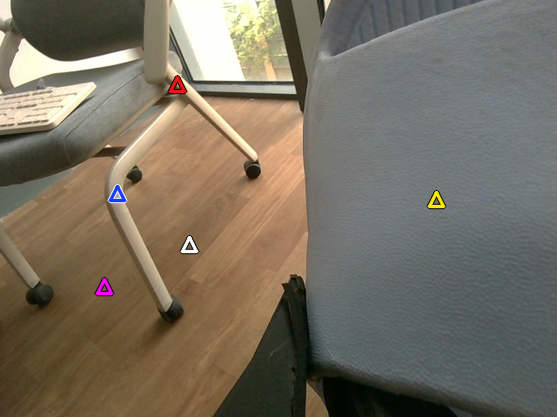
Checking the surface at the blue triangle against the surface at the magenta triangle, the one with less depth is the surface at the blue triangle.
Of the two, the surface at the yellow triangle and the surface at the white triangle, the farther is the surface at the white triangle.
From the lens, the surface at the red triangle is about twenty-eight inches away.
